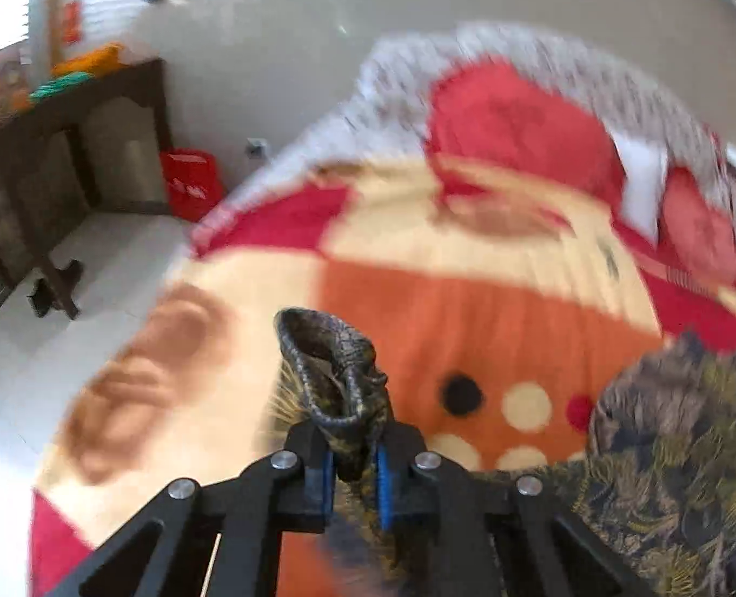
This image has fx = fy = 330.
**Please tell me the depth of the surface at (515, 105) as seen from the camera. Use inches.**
20.9

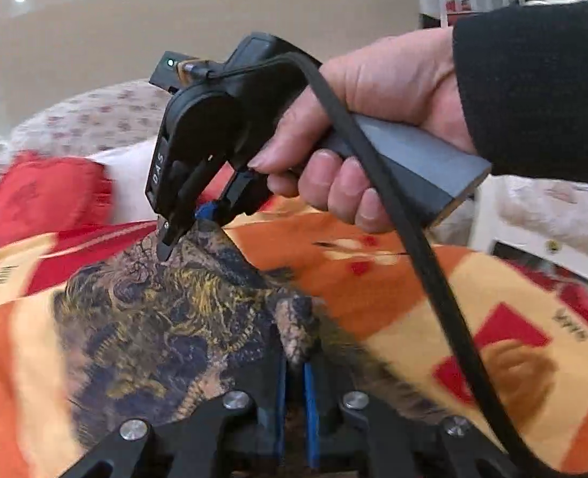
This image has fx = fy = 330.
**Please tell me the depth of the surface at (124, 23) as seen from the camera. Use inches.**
38.7

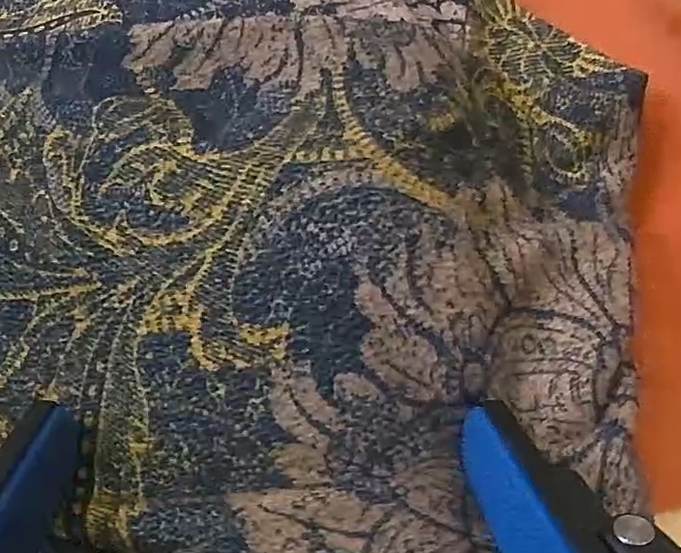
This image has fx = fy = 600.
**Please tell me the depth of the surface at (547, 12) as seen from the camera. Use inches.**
8.1

